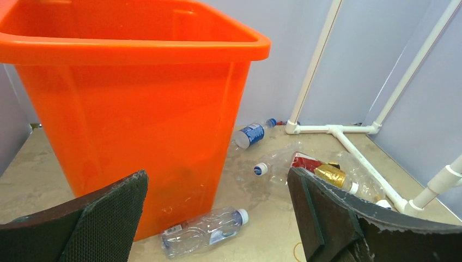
The overall length of the bottle seen at 216,226 works out to 17.8 centimetres.
The width across the bottle seen at 216,226 works out to 5.9 centimetres.
Between the bottle seen at 216,226 and the orange bin seen at 132,65, the one that lies farther from the camera is the bottle.
